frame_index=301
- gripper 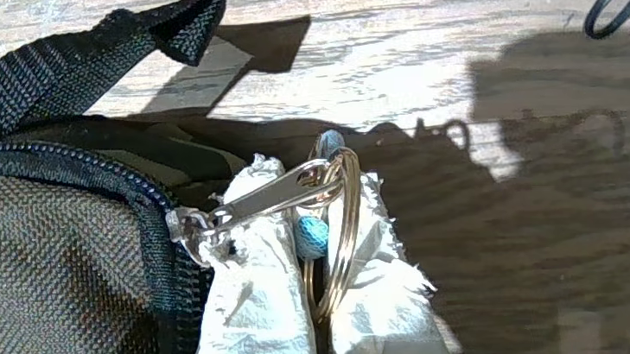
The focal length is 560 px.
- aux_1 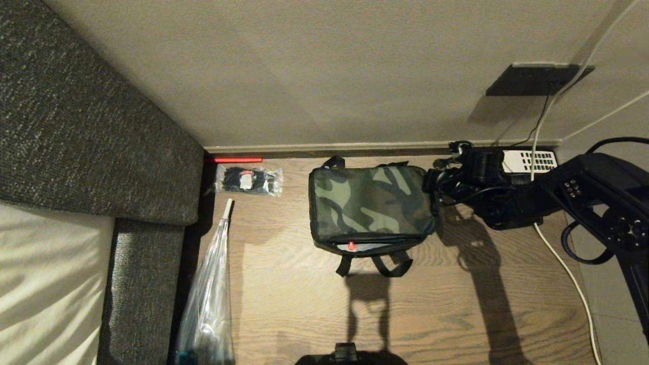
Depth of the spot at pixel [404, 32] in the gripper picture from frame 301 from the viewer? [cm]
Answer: 24.6
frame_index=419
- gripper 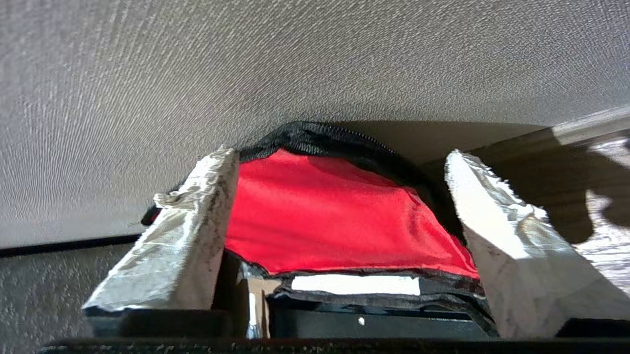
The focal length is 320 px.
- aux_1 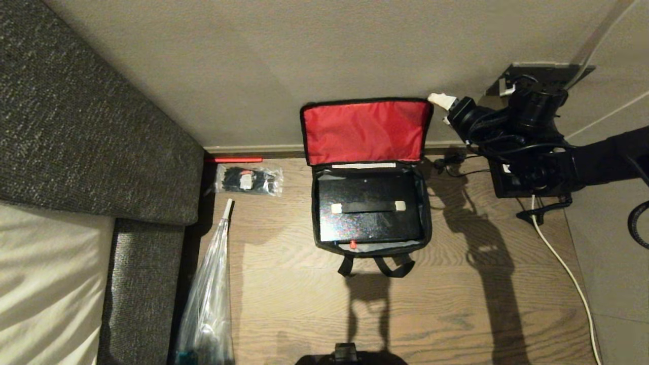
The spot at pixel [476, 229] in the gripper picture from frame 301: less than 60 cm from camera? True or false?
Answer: True
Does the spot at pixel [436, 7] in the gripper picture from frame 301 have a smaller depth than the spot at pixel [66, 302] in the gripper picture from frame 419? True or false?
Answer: True
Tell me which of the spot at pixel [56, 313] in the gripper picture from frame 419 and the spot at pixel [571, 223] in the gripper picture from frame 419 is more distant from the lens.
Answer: spot at pixel [56, 313] in the gripper picture from frame 419
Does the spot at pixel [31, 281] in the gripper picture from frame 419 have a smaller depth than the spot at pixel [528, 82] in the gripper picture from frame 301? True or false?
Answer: False
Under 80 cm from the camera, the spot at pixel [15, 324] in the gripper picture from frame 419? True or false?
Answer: True
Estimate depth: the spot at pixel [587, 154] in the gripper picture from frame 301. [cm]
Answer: 23.9
